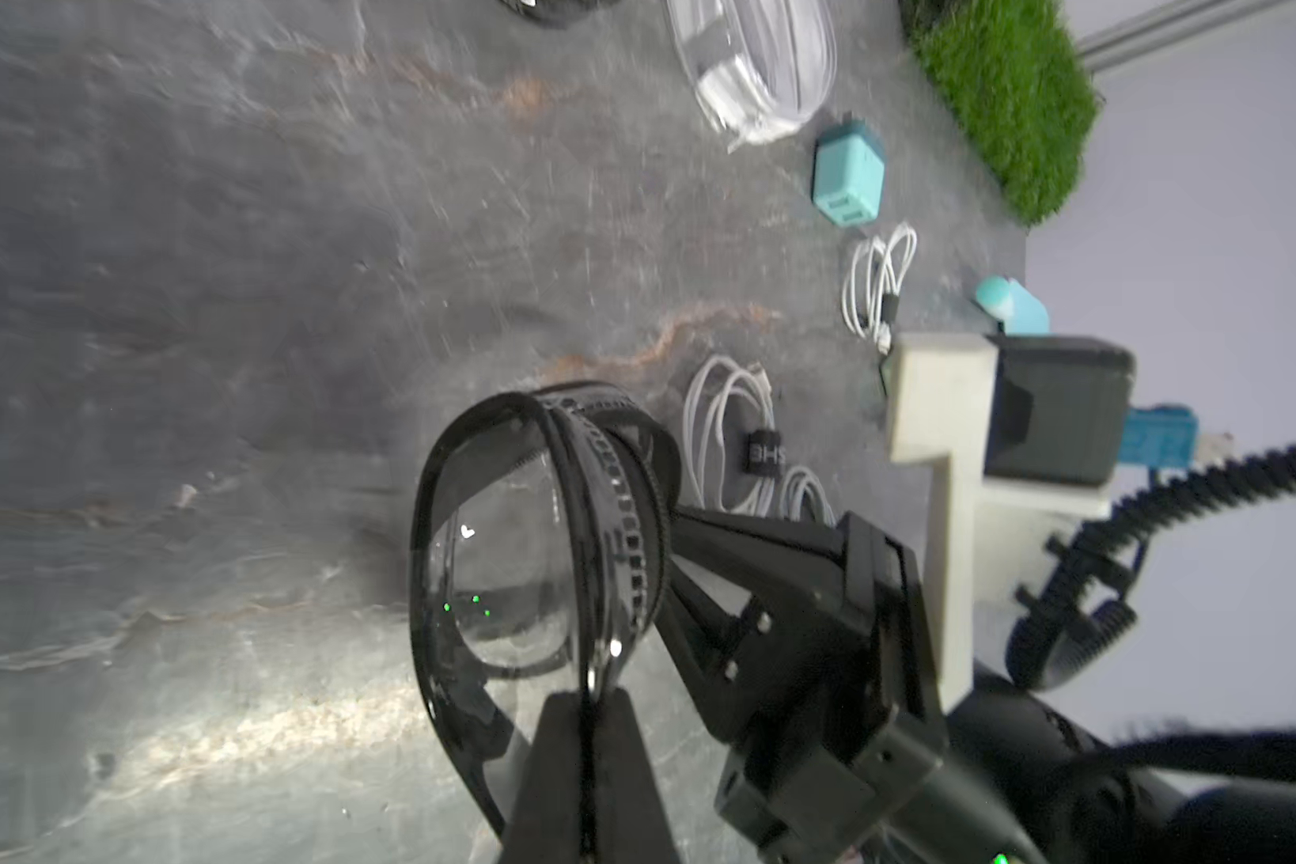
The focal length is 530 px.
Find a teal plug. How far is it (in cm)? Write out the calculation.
Pixel: (847, 158)
Endpoints: (815, 170), (883, 176)
Size in pixels = √((883 - 815)² + (176 - 170)²) = 68 px
True size ≈ 4.3 cm
Depth = focal length · true size / size in pixels = 530 · 4.3 / 68 = 33.5 cm
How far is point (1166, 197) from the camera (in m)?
0.586
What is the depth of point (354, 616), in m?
0.169
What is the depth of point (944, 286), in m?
0.472
